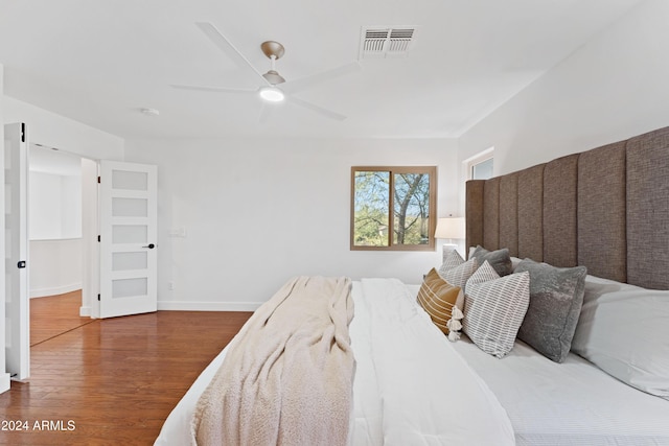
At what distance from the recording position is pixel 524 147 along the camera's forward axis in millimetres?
2322

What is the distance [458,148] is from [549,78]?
1.68 meters

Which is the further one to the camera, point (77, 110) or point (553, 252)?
point (77, 110)

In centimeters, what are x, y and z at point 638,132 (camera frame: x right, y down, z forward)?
(159, -48, 143)

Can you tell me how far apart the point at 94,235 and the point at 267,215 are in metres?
2.22

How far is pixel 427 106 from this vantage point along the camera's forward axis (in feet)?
8.96

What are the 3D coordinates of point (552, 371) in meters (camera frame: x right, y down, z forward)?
(0.94, 0.64, 1.17)

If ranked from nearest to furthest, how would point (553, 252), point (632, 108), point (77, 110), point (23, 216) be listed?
point (632, 108) → point (553, 252) → point (23, 216) → point (77, 110)

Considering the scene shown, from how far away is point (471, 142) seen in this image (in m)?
3.30

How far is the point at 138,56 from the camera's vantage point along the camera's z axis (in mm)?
1915

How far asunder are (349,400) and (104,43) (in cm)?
250

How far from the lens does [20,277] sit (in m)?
2.15

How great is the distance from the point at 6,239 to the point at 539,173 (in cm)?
408

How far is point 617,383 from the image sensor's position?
108 centimetres

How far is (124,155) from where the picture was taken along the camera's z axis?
3859mm

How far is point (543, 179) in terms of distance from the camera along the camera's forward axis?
74.7 inches

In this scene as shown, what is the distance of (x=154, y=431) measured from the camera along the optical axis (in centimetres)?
165

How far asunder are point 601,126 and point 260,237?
356 cm

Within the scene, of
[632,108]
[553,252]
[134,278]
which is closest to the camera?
[632,108]

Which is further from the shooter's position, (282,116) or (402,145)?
(402,145)

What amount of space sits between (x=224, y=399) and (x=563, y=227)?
206 cm

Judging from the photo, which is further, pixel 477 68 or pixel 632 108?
pixel 477 68

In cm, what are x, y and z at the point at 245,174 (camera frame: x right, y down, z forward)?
(-126, -68, 386)
